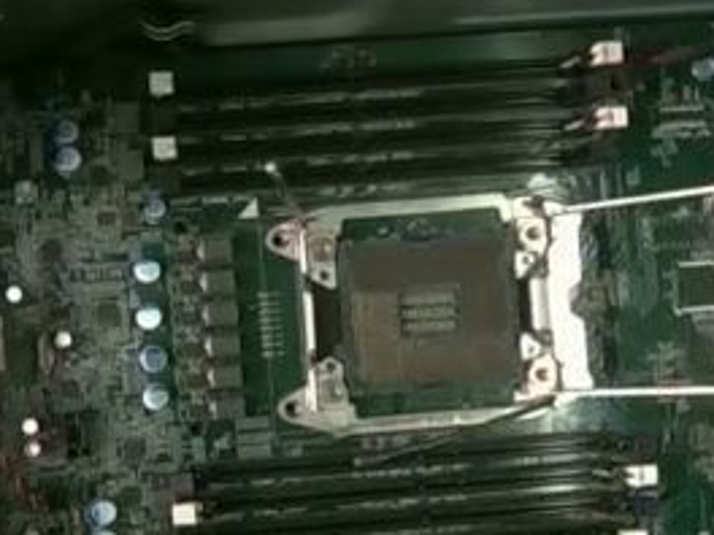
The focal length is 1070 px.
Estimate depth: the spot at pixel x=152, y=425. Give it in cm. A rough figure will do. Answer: 34
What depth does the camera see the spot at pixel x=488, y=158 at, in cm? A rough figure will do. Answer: 37
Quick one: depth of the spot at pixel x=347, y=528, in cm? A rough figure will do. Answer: 35
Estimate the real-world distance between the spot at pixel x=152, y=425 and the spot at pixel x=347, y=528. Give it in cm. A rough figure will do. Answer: 7
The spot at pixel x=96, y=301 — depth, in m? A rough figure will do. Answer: 0.34
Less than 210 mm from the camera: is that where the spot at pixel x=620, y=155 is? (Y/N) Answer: N
